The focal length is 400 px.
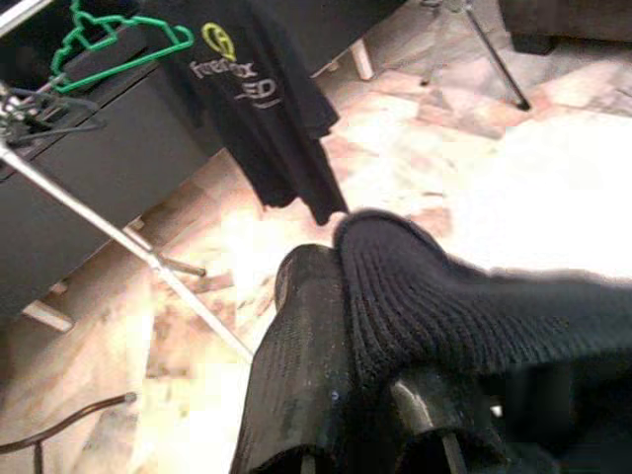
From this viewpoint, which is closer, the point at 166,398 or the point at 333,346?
the point at 333,346

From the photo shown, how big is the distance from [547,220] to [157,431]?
1.066 metres

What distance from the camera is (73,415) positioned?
39.11 inches

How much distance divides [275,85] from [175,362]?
0.787 m

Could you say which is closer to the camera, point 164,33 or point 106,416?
point 164,33

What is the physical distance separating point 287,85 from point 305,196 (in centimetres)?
30.3

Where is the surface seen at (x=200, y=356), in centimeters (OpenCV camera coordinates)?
(-32.1, 32.6, 107.7)

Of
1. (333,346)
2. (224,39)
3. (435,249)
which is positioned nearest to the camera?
(333,346)

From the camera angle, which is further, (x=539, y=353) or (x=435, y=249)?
(x=435, y=249)

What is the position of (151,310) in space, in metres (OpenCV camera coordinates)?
(-0.537, 0.238, 1.273)

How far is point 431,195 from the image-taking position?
3.592 feet

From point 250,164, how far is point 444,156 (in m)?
0.558

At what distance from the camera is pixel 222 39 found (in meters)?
0.713

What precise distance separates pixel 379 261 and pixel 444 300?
0.051 feet

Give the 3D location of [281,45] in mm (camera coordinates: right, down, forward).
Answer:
(-66, -329, 689)

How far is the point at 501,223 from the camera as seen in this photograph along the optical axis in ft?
3.137

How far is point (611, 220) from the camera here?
2.819 feet

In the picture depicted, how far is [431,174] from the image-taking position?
3.741 ft

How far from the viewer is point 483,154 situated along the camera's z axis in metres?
1.106

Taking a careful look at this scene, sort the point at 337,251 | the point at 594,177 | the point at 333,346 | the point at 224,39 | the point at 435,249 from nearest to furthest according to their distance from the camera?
1. the point at 333,346
2. the point at 337,251
3. the point at 435,249
4. the point at 224,39
5. the point at 594,177

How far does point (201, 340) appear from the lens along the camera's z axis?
1112 millimetres

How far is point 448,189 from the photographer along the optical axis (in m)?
1.081
